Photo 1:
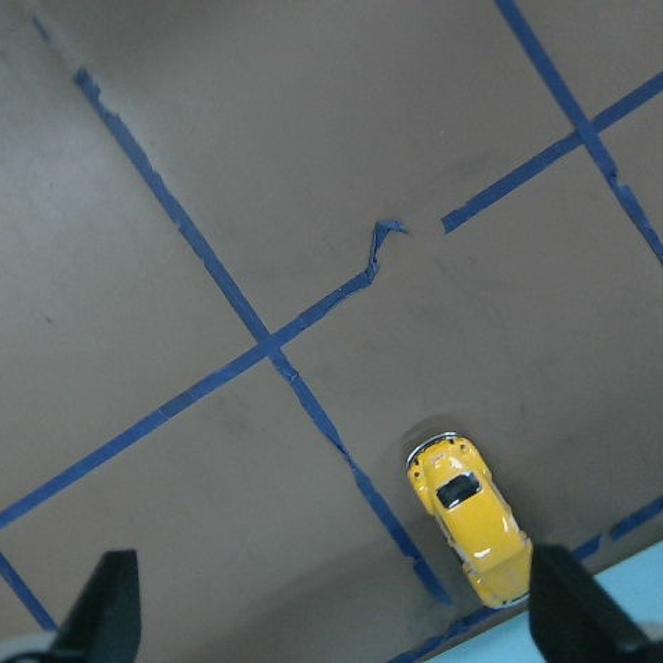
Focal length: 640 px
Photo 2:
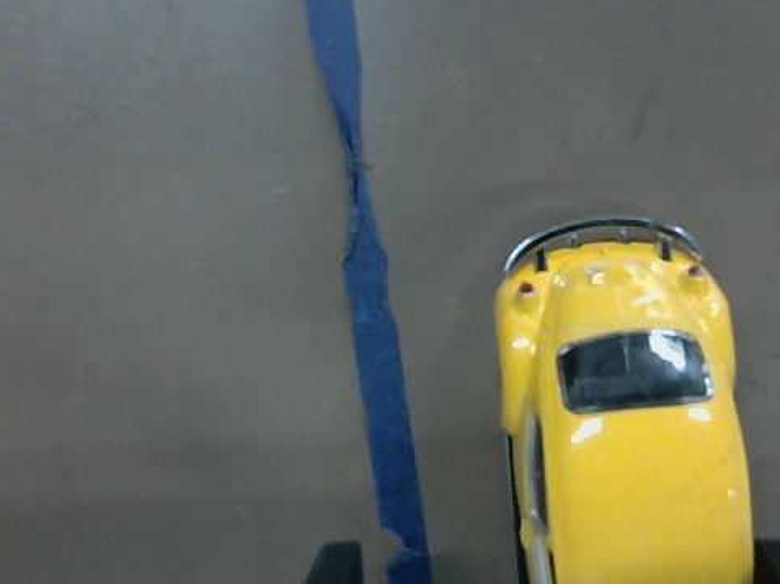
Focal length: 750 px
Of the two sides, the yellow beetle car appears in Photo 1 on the right.
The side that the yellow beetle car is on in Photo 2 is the right.
